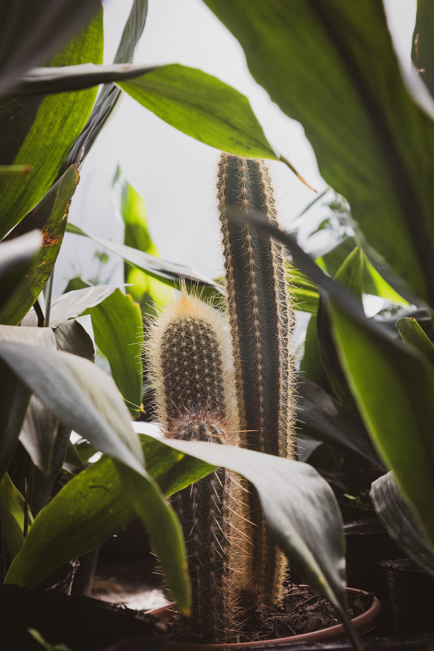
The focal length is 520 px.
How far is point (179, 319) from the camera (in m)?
0.43
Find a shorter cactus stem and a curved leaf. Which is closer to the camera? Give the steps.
Shorter cactus stem: at (211, 421), depth ≈ 37.5 cm
Curved leaf: at (203, 110), depth ≈ 27.7 cm
Depths: 27.7 < 37.5
Closer: curved leaf
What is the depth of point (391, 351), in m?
0.21
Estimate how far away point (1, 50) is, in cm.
18.4
